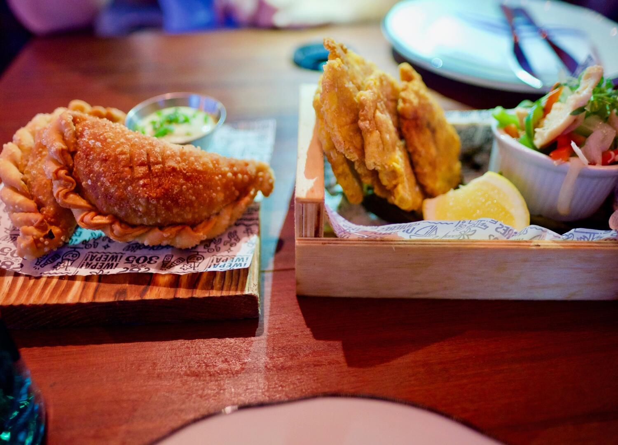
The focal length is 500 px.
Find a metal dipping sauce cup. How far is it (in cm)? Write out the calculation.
Location: (180, 101)
Endpoints: (131, 108), (225, 116)
Apparent span = sqrt((225 - 131)^2 + (116 - 108)^2) = 94 px
Real span: about 6.9 cm
Distance from the camera = focal length * real span / apparent span = 500 * 6.9 / 94 = 36.7 cm
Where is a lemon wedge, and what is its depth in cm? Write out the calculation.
Location: (481, 202)
Endpoints: (422, 204), (525, 201)
Apparent span = sqrt((525 - 422)^2 + (204 - 201)^2) = 103 px
Real span: about 5.6 cm
Distance from the camera = focal length * real span / apparent span = 500 * 5.6 / 103 = 27.2 cm
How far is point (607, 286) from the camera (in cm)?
26.3
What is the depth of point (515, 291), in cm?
26.5
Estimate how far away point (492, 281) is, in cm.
26.1
